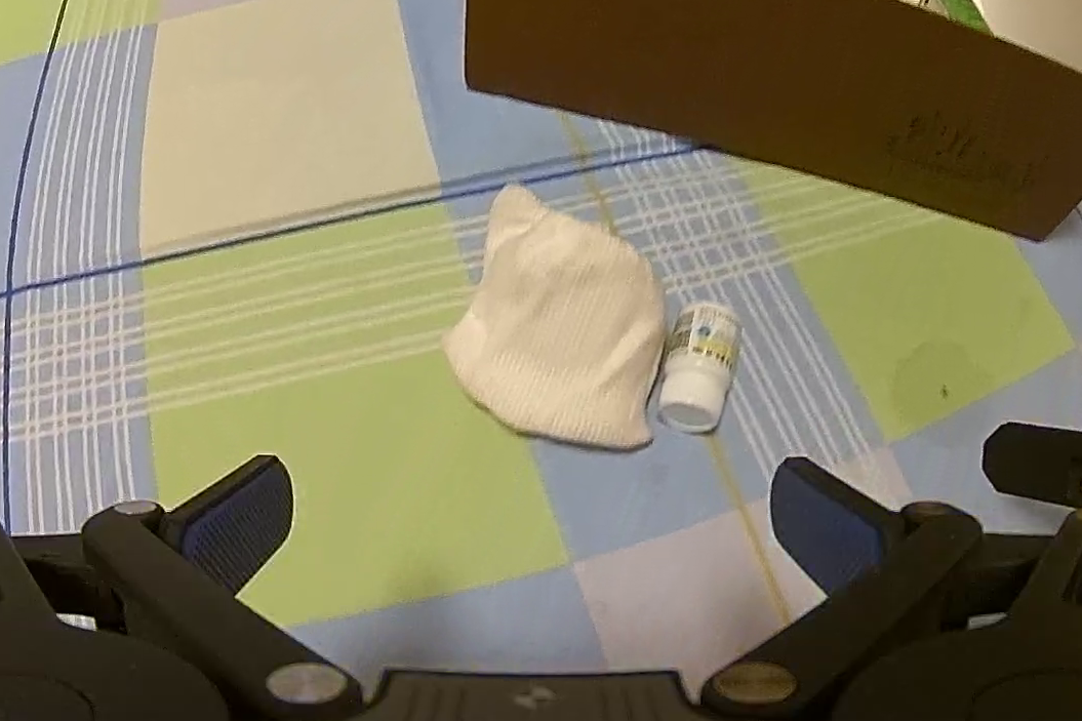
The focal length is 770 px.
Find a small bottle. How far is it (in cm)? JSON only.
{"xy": [696, 368], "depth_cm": 28.5}
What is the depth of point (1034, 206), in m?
0.347
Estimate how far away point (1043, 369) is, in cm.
32.4
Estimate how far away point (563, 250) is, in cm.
27.4
